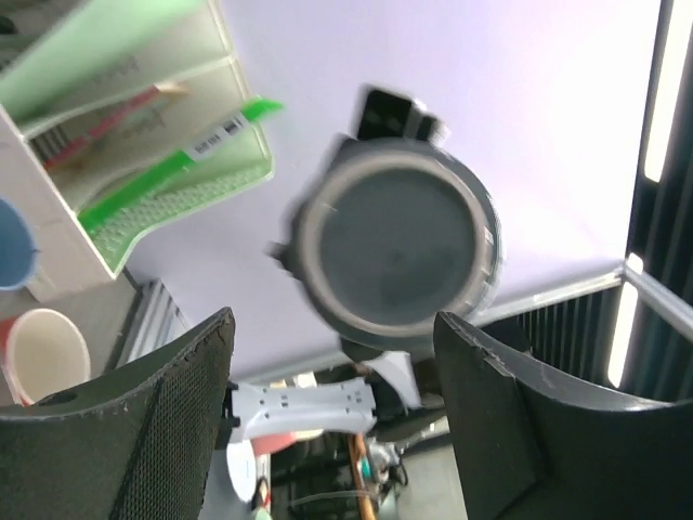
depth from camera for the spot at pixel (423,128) 31.0 centimetres or so.
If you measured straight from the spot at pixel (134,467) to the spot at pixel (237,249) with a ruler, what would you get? Around 70.5 centimetres.
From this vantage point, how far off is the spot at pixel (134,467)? Maybe 7.5 centimetres.
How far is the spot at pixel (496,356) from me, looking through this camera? 9.6 centimetres from the camera.
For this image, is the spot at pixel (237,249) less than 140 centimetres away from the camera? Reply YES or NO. YES
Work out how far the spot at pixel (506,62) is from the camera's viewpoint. I'd say 65.0 centimetres.
